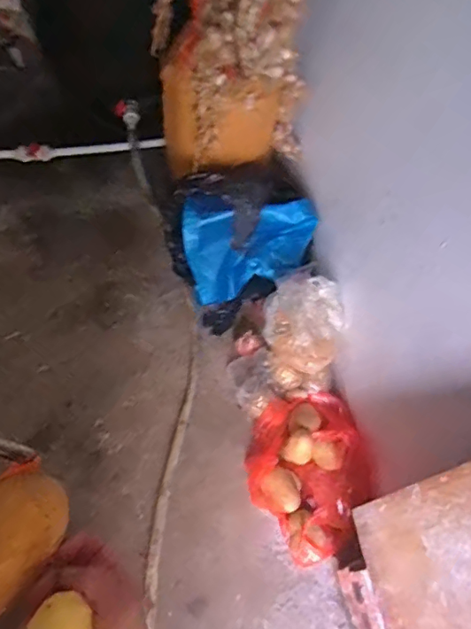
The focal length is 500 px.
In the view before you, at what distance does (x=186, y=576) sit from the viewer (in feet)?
3.762

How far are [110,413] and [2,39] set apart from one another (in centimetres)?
129.0

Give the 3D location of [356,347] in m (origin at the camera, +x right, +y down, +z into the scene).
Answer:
(0.289, 0.079, 1.185)

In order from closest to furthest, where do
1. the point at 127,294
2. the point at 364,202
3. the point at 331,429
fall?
the point at 364,202
the point at 331,429
the point at 127,294

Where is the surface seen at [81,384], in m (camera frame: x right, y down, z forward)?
(-0.400, 0.183, 1.292)

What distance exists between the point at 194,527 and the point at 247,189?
846 mm

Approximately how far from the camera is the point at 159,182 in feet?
5.180

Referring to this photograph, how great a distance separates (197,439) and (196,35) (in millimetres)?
955

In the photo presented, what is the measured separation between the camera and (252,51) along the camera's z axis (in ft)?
3.471

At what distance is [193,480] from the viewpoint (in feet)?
4.091

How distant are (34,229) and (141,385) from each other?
61.2 centimetres

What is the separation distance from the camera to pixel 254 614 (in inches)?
44.12

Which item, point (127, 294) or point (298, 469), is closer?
point (298, 469)

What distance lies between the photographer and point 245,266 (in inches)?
54.27

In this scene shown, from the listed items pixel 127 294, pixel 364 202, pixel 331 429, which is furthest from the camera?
pixel 127 294

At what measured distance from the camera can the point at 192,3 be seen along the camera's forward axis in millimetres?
1128

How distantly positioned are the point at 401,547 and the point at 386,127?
84.5 cm

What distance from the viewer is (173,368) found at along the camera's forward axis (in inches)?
52.09

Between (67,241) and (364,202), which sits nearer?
(364,202)

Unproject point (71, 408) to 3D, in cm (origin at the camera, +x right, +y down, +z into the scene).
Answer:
(-41.5, 23.8, 125.3)

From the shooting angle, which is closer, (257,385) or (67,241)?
(257,385)

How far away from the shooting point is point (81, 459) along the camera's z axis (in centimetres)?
121.0

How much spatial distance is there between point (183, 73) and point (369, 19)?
0.721 metres
